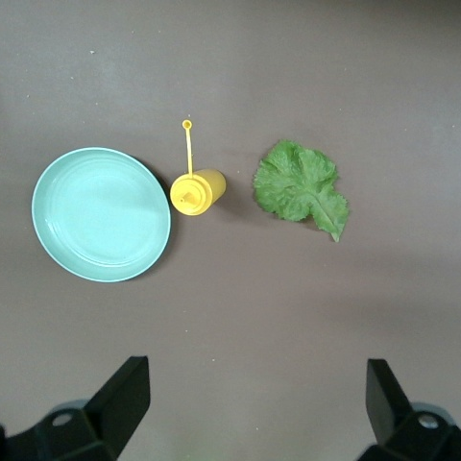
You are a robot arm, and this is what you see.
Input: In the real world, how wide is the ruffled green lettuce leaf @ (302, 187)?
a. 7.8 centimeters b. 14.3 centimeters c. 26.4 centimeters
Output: b
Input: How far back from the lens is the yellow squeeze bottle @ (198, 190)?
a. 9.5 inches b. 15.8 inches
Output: b
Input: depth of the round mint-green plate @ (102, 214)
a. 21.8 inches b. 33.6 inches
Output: a
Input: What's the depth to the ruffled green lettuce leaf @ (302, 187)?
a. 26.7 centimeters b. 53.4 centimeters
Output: b
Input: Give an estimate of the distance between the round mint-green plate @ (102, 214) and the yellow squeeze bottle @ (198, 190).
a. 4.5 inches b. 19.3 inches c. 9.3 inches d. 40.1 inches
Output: c
